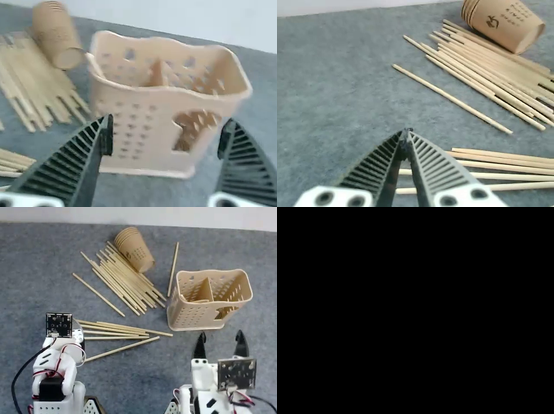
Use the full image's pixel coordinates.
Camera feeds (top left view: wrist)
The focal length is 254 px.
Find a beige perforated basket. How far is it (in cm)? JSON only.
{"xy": [168, 100], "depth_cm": 22.9}
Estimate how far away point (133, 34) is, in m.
0.55
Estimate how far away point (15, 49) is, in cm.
43.7
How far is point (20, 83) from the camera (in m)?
0.38
